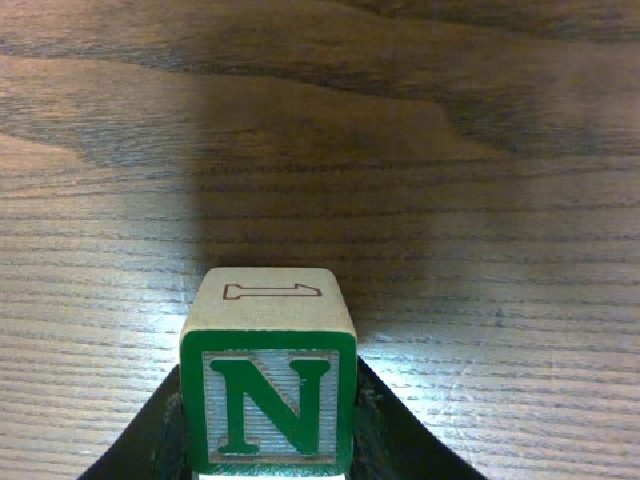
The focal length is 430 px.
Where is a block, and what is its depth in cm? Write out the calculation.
Pixel: (268, 334)
Edge pixels: (180, 372), (355, 372)
Apparent span = 355 − 180 = 175 px
Actual span ≈ 3.1 cm
Distance = focal length × actual span ÷ apparent span = 430 × 3.1 ÷ 175 = 7.6 cm
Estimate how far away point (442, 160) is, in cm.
8.9
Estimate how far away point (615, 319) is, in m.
0.093
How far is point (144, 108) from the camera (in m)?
0.095
